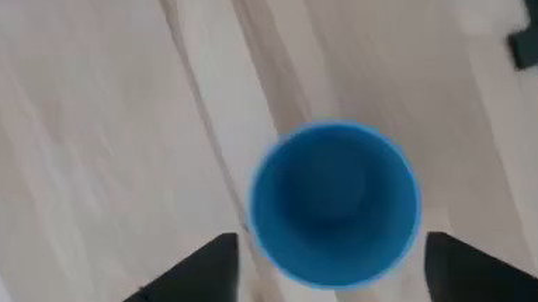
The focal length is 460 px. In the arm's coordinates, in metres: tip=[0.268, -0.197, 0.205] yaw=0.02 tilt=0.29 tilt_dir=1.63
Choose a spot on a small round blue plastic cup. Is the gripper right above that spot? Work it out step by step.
Small round blue plastic cup: at (335, 209)
Spot straight below the gripper: (312, 185)
Gap right in the image ~ 0.016 m
Gap up in the image ~ -0.016 m
Image right, in the arm's axes = (cos(yaw), sin(yaw)) = (cos(0.02), sin(0.02)) = (1.000, 0.020)
Image up, in the arm's axes = (-sin(yaw), cos(yaw)) = (-0.020, 1.000)
Move = gap right * image right + gap up * image up = 0.016 * (1.000, 0.020) + (-0.016) * (-0.020, 1.000) = (0.016, -0.016) m
New position = tip + move = (0.268, -0.197) + (0.016, -0.016) = (0.284, -0.213) m
Distance to move = sqrt(0.016**2 + (-0.016)**2) = 0.023 m
Lined up (within 0.02 m)? 0.023 >= 0.02, so no
